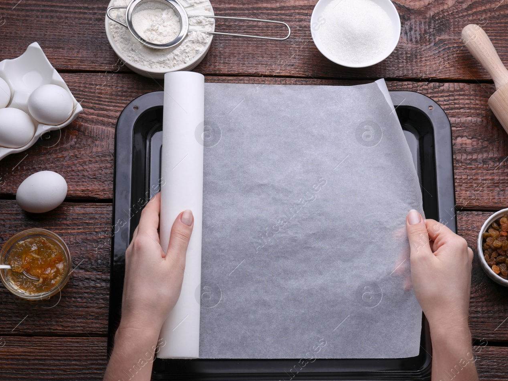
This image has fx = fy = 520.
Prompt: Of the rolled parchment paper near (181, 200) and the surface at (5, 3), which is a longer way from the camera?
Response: the surface at (5, 3)

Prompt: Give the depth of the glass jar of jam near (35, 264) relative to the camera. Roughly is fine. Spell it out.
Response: five hundred forty-nine millimetres

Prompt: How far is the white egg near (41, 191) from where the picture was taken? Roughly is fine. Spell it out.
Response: five hundred forty-six millimetres

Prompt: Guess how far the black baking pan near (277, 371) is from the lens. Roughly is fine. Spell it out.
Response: five hundred forty-eight millimetres

